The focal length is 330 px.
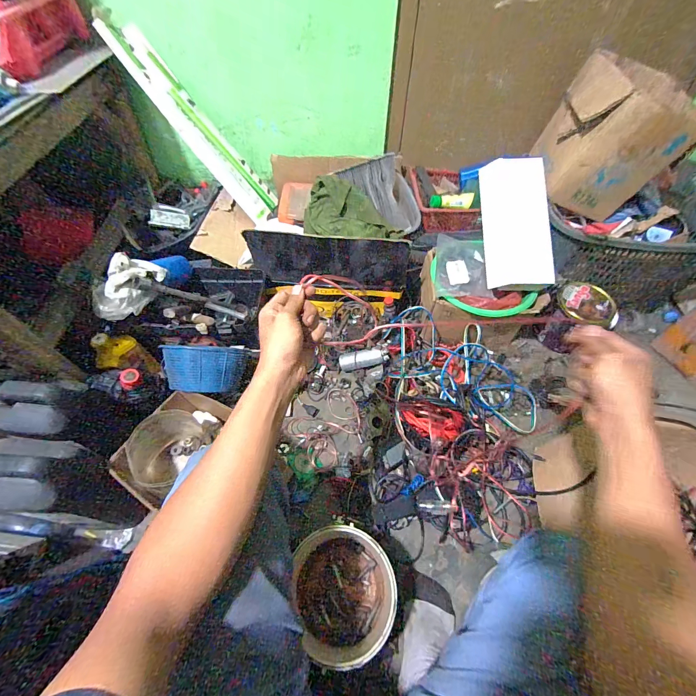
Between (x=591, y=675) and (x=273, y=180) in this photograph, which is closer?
(x=591, y=675)

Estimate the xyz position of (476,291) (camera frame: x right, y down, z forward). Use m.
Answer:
(0.319, -0.141, 0.807)

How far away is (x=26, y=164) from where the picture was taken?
0.61m

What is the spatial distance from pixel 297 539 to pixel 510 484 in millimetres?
500

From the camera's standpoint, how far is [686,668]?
24.6 centimetres

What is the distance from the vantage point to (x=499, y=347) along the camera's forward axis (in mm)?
965

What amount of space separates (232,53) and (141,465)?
996 mm

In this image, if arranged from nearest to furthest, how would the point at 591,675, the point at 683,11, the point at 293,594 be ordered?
the point at 591,675 → the point at 293,594 → the point at 683,11

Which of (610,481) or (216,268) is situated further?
(216,268)

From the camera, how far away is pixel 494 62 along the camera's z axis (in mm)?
810

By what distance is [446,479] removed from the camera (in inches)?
28.62

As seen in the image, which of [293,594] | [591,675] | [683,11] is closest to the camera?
[591,675]

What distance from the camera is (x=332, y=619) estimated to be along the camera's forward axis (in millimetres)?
638

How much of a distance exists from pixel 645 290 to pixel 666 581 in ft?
3.15

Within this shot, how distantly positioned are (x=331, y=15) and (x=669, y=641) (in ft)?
3.68

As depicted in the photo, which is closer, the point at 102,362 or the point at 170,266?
the point at 102,362

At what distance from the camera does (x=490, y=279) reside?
813 millimetres

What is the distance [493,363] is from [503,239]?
332 millimetres

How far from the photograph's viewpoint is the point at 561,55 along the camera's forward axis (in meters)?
0.80

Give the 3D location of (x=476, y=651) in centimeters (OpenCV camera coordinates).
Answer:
(14.2, 33.7, 36.2)

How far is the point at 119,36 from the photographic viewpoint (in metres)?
0.71

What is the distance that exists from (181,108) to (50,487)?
0.88 metres

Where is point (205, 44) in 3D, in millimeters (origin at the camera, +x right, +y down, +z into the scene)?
(-352, -747, 803)
